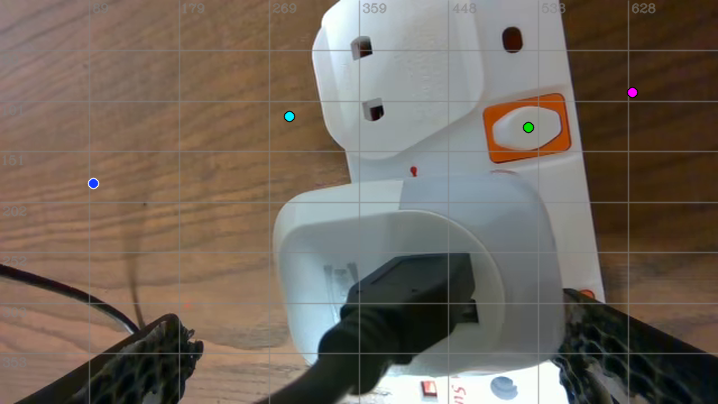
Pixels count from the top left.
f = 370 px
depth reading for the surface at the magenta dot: 10.4 centimeters
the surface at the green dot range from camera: 9.5 centimeters
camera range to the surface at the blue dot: 20.3 centimeters
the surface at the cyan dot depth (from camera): 14.9 centimeters
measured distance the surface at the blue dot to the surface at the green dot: 22.1 centimeters
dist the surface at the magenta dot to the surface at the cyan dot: 11.7 centimeters
